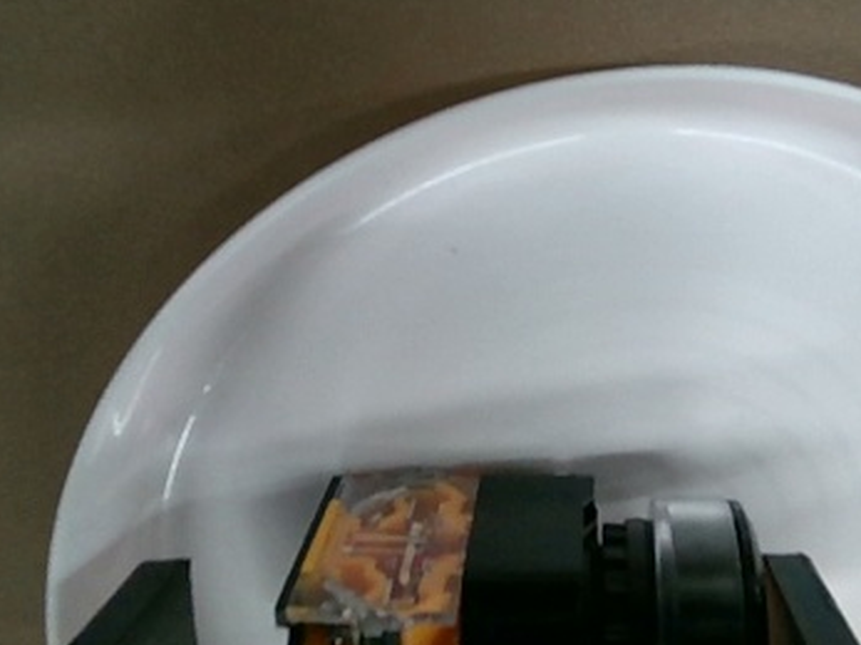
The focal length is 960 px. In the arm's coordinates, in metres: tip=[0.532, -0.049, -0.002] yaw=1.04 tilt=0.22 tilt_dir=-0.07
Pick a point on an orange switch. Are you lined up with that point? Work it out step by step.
Orange switch: pixel (487, 621)
Where the gripper would land: (475, 574)
Offset right in the image ≈ 0.001 m
Offset up in the image ≈ 0.016 m, after correcting for the viewing angle (in raw pixels, the point is below the landing spot)
Image right, in the arm's axes = (cos(yaw), sin(yaw)) = (cos(1.04), sin(1.04)) = (0.506, 0.862)
Image up, in the arm's axes = (-sin(yaw), cos(yaw)) = (-0.862, 0.506)
Move = offset right × image right + offset up × image up = 0.001 × (0.506, 0.862) + 0.016 × (-0.862, 0.506) = (-0.013, 0.009) m
New position = tip + move = (0.532, -0.049) + (-0.013, 0.009) = (0.519, -0.040) m
Length of the move = √((-0.013)² + 0.009²) = 0.016 m
Lined up (within 0.02 m)? 0.016 < 0.02, so yes
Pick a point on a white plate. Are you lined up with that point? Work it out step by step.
White plate: pixel (733, 197)
Where the gripper would land: (475, 574)
Offset right in the image ≈ 0.040 m
Offset up in the image ≈ 0.065 m
Image right, in the arm's axes = (cos(yaw), sin(yaw)) = (cos(1.04), sin(1.04)) = (0.506, 0.862)
Image up, in the arm's axes = (-sin(yaw), cos(yaw)) = (-0.862, 0.506)
Move = offset right × image right + offset up × image up = 0.040 × (0.506, 0.862) + 0.065 × (-0.862, 0.506) = (-0.036, 0.067) m
New position = tip + move = (0.532, -0.049) + (-0.036, 0.067) = (0.496, 0.018) m
Length of the move = √((-0.036)² + 0.067²) = 0.076 m
Lined up (within 0.02 m)? 0.076 ≥ 0.02, so no
